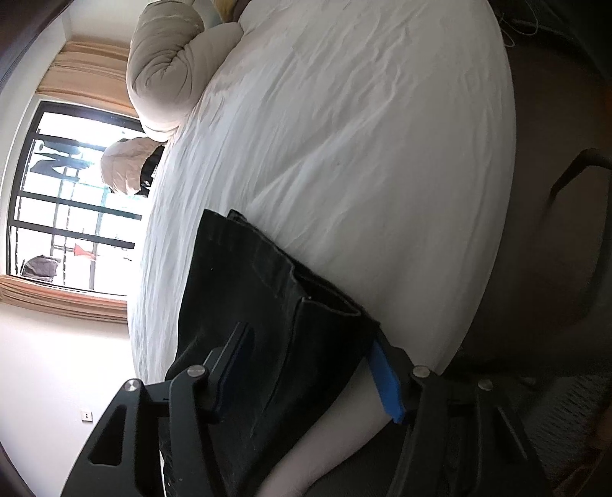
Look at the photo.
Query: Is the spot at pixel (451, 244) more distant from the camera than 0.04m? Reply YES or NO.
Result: YES
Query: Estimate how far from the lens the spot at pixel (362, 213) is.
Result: Depth: 0.133m.
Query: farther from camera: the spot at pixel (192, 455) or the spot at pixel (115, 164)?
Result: I'd go with the spot at pixel (115, 164).
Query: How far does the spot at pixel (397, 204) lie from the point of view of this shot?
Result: Somewhere near 0.118m.
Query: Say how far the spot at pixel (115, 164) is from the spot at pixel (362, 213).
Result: Looks like 2.893m.
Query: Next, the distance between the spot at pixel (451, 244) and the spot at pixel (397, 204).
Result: I'd say 0.037m.
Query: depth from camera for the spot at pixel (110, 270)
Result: Close to 2.751m.
